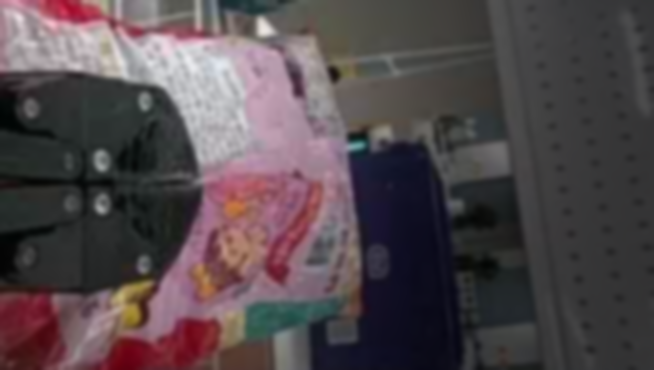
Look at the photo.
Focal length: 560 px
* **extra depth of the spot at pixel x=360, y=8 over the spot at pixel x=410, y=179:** 3 feet
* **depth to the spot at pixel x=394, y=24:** 7 feet
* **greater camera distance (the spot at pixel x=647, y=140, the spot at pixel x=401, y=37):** the spot at pixel x=401, y=37
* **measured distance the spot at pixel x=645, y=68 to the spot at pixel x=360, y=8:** 7 feet
